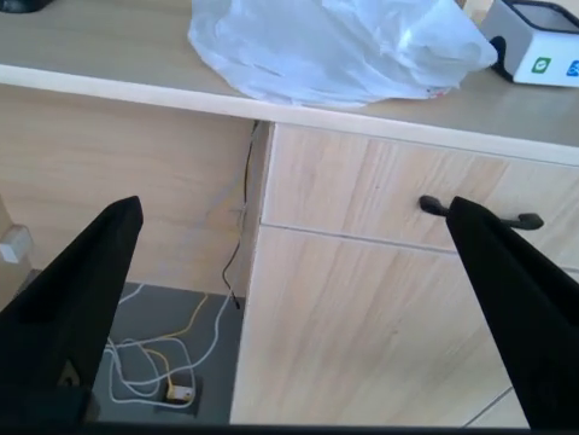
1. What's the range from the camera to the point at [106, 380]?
Approximately 1.108m
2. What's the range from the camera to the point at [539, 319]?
Approximately 0.089m
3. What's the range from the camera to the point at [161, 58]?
Approximately 0.423m
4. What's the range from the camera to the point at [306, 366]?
Approximately 0.633m
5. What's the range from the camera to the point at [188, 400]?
Approximately 1.106m
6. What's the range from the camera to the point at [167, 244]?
Approximately 1.221m
